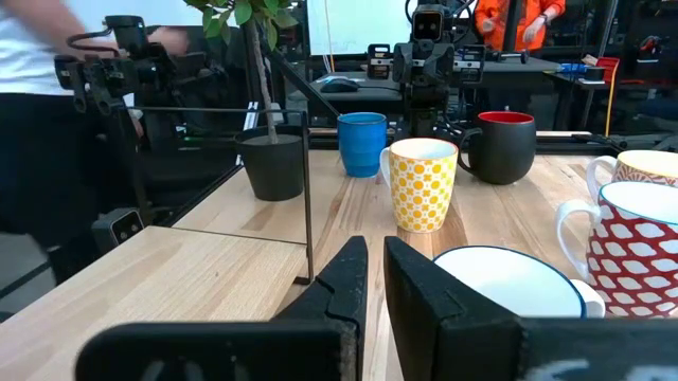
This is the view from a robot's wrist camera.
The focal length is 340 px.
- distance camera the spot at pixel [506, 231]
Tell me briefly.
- The spot at pixel [506, 231] has a depth from the camera of 448 mm.
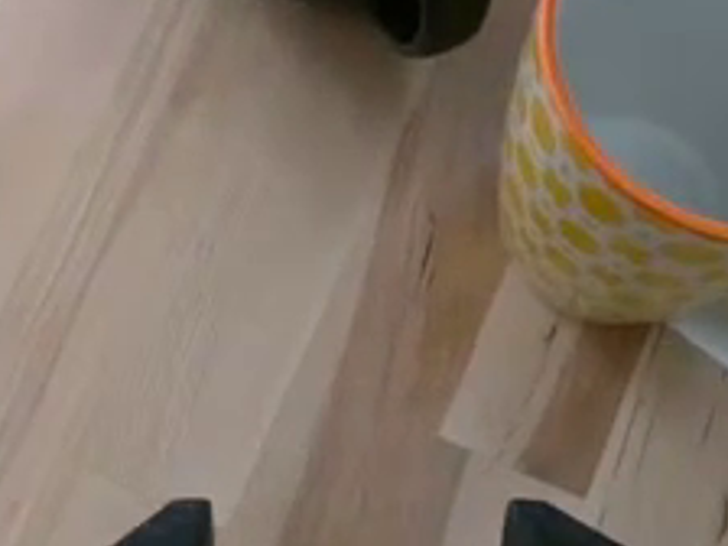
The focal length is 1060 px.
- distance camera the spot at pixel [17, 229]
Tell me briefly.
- The spot at pixel [17, 229] has a depth from the camera of 310 mm.
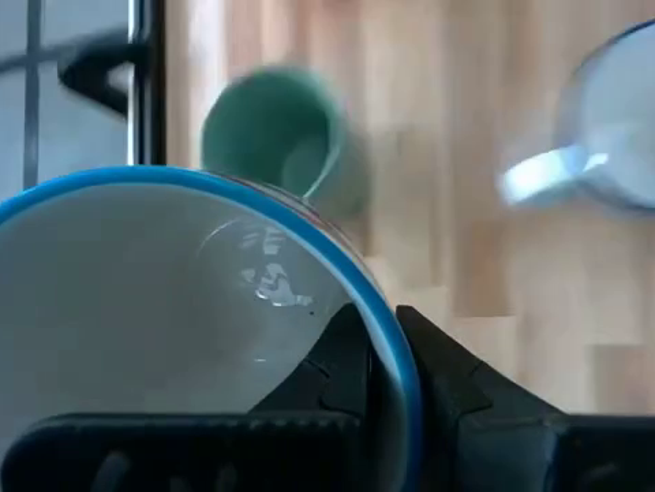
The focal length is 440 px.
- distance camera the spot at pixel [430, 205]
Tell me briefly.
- The spot at pixel [430, 205] has a depth from the camera of 312 mm.
